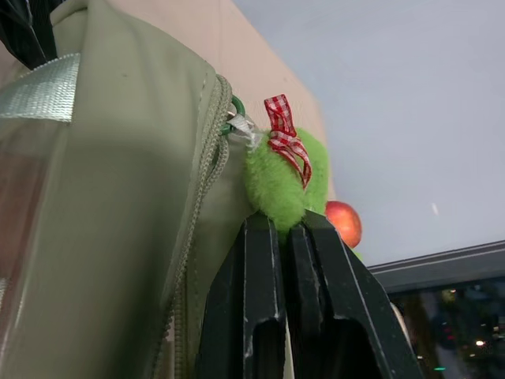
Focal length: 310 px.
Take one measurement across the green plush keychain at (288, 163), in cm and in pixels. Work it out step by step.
Actual span ≈ 2.9 cm
Endpoints: (245, 163), (327, 163)
Span in pixels = 327 - 245 = 82 px
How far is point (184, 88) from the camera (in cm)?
9.5
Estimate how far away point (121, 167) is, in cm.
8.0
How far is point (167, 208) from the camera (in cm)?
8.3
